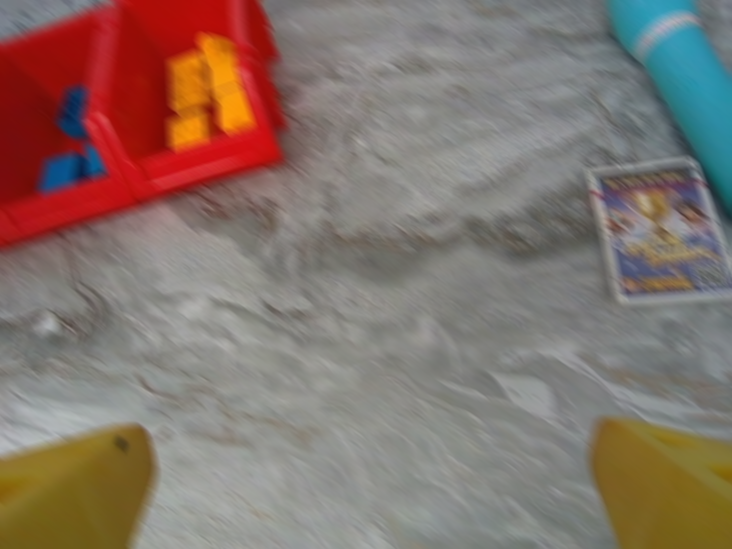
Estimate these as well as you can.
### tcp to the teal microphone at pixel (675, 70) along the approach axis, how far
239mm

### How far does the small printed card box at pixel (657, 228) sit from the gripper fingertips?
238mm

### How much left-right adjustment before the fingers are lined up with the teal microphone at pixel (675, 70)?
Right by 195mm

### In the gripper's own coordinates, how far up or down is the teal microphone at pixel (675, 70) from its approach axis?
Up by 70mm

